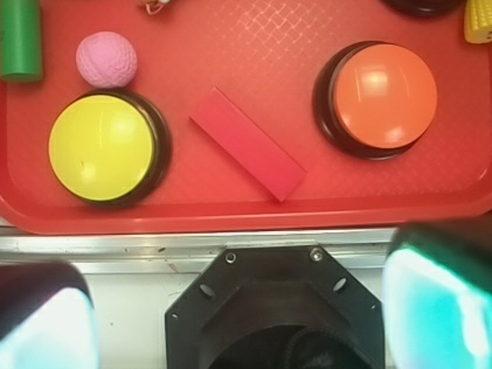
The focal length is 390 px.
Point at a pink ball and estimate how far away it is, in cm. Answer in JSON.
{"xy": [105, 58], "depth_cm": 26.0}
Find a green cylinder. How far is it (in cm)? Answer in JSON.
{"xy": [21, 35], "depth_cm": 27.1}
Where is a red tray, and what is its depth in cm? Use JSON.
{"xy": [4, 200], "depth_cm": 28.0}
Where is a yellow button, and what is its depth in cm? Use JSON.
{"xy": [105, 148], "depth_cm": 25.5}
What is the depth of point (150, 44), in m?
0.298
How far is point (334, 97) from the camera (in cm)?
27.3
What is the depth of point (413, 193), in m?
0.301
